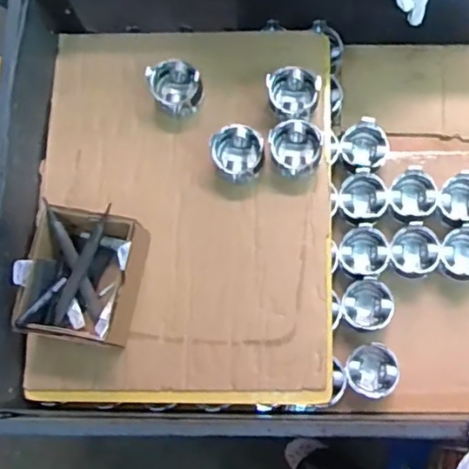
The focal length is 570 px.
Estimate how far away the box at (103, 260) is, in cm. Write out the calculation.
Opposite edges: (108, 206), (87, 341)
True span ~ 21.7 cm
Span in pixels = sqrt((108 - 87)**2 + (341 - 206)**2) = 137 px
Distance from the camera = focal length * true span / span in pixels = 570 * 21.7 / 137 = 90.3 cm
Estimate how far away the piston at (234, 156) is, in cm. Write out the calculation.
Opposite edges: (237, 124), (237, 182)
True span ~ 10.0 cm
Span in pixels = 182 - 124 = 58 px
Distance from the camera = focal length * true span / span in pixels = 570 * 10.0 / 58 = 98.3 cm
